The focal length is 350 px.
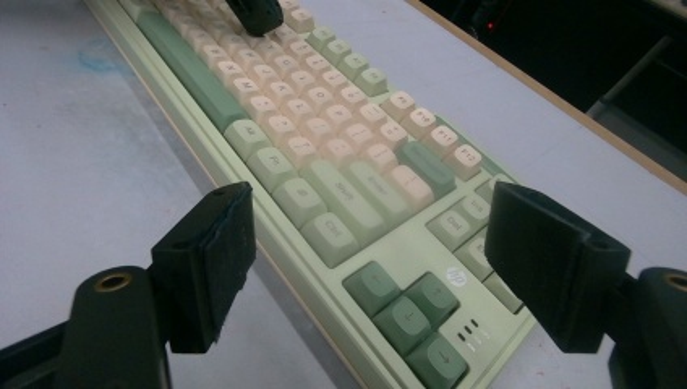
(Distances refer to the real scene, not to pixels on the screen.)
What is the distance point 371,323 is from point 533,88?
1.446 ft

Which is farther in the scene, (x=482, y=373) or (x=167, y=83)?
(x=167, y=83)

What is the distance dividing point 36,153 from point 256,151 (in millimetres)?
107

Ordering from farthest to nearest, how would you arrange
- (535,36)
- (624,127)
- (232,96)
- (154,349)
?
1. (535,36)
2. (624,127)
3. (232,96)
4. (154,349)

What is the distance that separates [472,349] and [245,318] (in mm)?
95

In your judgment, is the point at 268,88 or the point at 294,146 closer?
the point at 294,146

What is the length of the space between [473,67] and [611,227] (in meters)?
0.23

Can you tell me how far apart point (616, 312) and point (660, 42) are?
5.348 feet

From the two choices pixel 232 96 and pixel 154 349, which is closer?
pixel 154 349

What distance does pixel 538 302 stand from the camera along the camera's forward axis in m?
0.08

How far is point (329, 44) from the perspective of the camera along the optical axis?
25.5 cm

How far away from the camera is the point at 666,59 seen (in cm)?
121.1

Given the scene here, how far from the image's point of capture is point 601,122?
141.4cm

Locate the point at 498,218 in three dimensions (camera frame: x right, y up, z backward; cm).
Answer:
(4.2, -0.6, -9.5)

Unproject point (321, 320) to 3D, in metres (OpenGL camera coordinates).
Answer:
(-0.009, -0.052, -0.147)

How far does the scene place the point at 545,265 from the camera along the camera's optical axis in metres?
0.08

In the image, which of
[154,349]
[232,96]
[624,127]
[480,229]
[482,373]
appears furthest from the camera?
[624,127]

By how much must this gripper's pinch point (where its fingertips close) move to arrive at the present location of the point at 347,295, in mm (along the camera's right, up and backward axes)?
(-7, -35, -31)

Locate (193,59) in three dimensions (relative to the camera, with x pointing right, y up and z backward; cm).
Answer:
(-9.0, 8.2, -21.2)

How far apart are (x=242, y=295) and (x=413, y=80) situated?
0.880ft

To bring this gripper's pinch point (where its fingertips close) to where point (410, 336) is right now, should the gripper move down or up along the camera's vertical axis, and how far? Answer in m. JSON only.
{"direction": "down", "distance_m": 0.047}

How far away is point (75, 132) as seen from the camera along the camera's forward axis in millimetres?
185

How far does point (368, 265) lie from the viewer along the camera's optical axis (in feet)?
0.50

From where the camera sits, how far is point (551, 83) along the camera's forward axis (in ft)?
5.09

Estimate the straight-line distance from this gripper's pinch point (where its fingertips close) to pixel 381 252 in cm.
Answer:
5.5

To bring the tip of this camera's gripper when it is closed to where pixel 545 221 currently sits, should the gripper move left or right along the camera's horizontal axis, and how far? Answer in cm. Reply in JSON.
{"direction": "right", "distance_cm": 3.6}

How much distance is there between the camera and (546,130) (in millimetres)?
353
